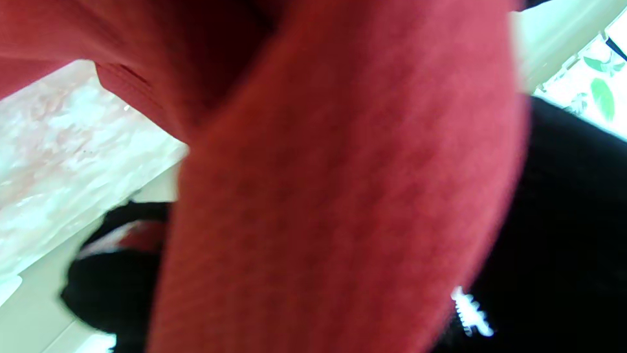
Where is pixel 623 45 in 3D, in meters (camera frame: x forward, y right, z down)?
(0.826, 0.754, -0.318)

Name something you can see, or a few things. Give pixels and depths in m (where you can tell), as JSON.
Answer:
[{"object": "black glove", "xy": [593, 284], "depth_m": 0.048}, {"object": "red cloth", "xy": [334, 187]}]

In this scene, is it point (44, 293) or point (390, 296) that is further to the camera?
point (44, 293)

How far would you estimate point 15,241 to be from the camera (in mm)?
317

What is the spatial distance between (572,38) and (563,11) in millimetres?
42

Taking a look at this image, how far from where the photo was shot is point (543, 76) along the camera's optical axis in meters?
0.529

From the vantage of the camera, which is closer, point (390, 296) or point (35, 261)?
point (390, 296)

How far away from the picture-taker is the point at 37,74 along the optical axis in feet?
0.647

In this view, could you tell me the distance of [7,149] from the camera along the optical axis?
23.1 cm

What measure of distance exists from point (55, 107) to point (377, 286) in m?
0.258

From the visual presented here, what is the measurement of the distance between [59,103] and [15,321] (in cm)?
26.8

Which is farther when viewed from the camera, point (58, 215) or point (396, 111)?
point (58, 215)

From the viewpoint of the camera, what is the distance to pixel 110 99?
266mm

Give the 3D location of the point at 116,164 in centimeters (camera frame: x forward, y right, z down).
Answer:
(34.5, -18.6, -1.0)

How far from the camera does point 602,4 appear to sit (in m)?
0.481

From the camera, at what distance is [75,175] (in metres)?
0.307

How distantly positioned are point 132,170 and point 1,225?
0.118 m

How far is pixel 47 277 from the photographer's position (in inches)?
14.96
